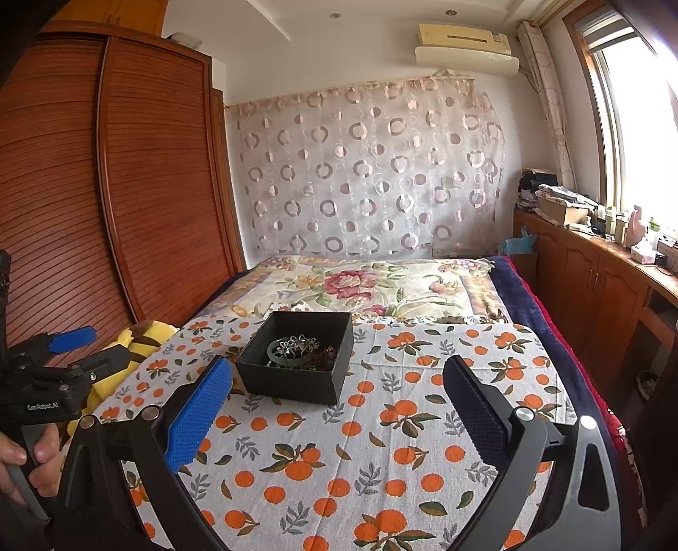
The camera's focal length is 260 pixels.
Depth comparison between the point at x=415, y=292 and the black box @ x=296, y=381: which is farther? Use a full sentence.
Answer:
Measured from the camera, the farther of the point at x=415, y=292 and the black box @ x=296, y=381 is the point at x=415, y=292.
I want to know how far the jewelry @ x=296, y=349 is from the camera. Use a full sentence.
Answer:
Relative to the camera, the jewelry @ x=296, y=349 sits at a depth of 0.380 m.
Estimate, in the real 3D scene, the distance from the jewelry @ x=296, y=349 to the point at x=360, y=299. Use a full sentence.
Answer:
The segment joining the jewelry @ x=296, y=349 and the point at x=360, y=299 has a length of 0.771 m.
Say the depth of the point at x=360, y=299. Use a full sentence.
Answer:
The image puts the point at x=360, y=299 at a depth of 1.132 m.
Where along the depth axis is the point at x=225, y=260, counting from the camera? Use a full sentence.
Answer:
The depth of the point at x=225, y=260 is 1.414 m.
